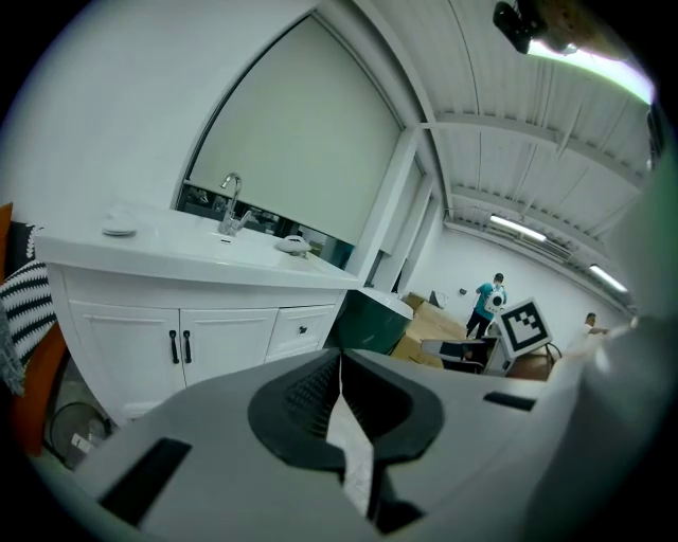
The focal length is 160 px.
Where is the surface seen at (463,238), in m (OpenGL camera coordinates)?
(3.342, 0.866, -3.644)

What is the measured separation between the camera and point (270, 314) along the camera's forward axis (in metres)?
0.498

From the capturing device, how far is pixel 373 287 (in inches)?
105.47

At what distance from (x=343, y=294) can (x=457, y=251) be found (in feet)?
14.296

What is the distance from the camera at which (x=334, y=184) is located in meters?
1.251

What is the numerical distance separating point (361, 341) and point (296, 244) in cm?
94.0

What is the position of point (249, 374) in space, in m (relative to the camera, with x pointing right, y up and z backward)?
(-0.045, -0.052, -0.066)

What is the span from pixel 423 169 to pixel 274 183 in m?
2.561

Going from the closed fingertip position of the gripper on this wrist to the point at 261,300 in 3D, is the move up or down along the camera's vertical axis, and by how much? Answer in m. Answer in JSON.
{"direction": "down", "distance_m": 0.036}

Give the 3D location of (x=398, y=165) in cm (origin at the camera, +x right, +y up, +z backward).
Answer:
(68.0, 120.4, -157.7)

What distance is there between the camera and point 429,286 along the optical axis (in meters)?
4.023

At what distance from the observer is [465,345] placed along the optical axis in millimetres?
187

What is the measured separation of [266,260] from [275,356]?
391 mm

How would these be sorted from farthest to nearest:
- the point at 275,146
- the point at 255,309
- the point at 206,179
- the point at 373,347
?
1. the point at 373,347
2. the point at 275,146
3. the point at 206,179
4. the point at 255,309

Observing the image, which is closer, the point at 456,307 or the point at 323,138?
the point at 323,138

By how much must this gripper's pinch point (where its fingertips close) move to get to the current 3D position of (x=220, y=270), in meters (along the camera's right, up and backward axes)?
(-0.267, 0.054, -0.195)

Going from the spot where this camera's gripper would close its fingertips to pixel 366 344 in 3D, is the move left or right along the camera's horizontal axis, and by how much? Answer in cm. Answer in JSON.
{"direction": "right", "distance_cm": 21.5}

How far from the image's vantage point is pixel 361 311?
1179 mm

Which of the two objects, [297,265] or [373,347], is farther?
[373,347]

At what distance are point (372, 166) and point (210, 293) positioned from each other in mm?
1730

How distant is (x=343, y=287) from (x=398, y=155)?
1.832 meters

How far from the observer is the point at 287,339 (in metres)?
0.600

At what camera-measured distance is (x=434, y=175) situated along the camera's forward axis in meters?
2.291

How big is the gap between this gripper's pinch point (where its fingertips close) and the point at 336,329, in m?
1.330

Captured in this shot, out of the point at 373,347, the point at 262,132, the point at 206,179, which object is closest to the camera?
the point at 206,179

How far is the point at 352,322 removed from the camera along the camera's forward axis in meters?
1.239

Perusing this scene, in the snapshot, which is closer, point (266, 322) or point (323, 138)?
point (266, 322)
